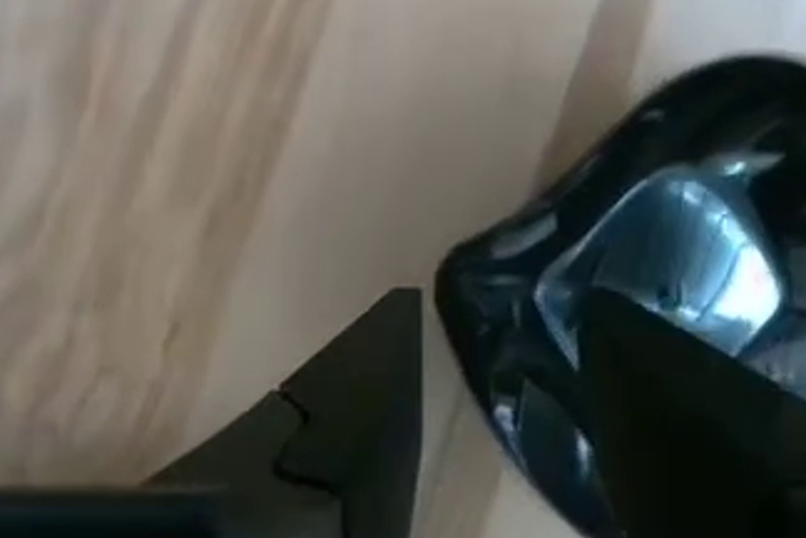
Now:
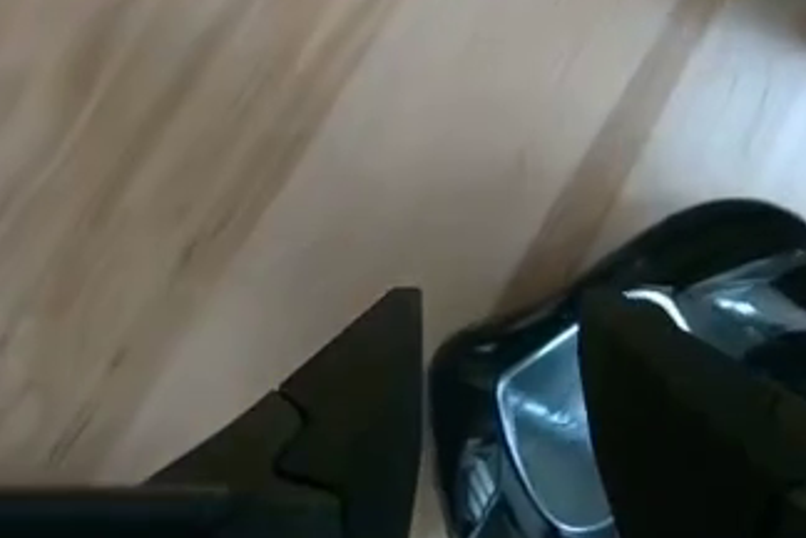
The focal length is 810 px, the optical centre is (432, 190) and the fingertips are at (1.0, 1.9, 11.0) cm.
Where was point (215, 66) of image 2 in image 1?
[191, 53]
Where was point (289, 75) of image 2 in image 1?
[262, 43]
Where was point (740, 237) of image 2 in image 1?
[745, 97]
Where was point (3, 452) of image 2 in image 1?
[95, 430]
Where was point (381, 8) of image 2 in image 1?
out of view
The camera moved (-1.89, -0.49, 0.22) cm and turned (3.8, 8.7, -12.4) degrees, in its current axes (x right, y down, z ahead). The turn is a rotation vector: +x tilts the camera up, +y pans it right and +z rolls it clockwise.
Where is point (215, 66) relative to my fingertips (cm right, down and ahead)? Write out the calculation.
Same point in image 1: (191, 53)
Lens distortion: small
Corrected for the turn = (191, 53) rotated by (-3.8, -8.7, 12.4) degrees = (86, 37)
Parallax in x = 86 - 215 = -129 px
Pixels from centre = 86 - 432 = -346 px
Depth = (focal length * move right - pixels from centre * move ahead) / parallax = (810 * (-1.89) - (-346) * 0.22) / (-129) = (-1530.9 - (-76.12)) / (-129) = -1454.78 / (-129) = 11.3 cm
Right of the camera = (x - centre x) * depth / focal length = (215 - 432) * 11.3 / 810 = -3.0 cm
Down from the camera = (y - centre y) * depth / focal length = (66 - 190) * 11.3 / 810 = -1.7 cm
Offset = (right, down, depth) - fingertips = (-3.0, -1.7, 11.3) - (1.0, 1.9, 11.0) = (-4.0, -3.6, 0.3) cm
Between the fingers? no
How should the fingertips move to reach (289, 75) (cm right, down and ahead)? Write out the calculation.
Same point in image 1: (262, 43)
Lens distortion: small
Corrected for the turn = (262, 43) rotated by (-3.8, -8.7, 12.4) degrees = (164, 45)
Parallax in x = 164 - 289 = -125 px
Pixels from centre = 164 - 432 = -268 px
Depth = (focal length * move right - pixels from centre * move ahead) / parallax = (810 * (-1.89) - (-268) * 0.22) / (-125) = (-1530.9 - (-58.96)) / (-125) = -1471.94 / (-125) = 11.8 cm
Right of the camera = (x - centre x) * depth / focal length = (289 - 432) * 11.8 / 810 = -2.1 cm
Down from the camera = (y - centre y) * depth / focal length = (75 - 190) * 11.8 / 810 = -1.7 cm
Offset = (right, down, depth) - fingertips = (-2.1, -1.7, 11.8) - (1.0, 1.9, 11.0) = (-3.1, -3.6, 0.8) cm
Between the fingers? no
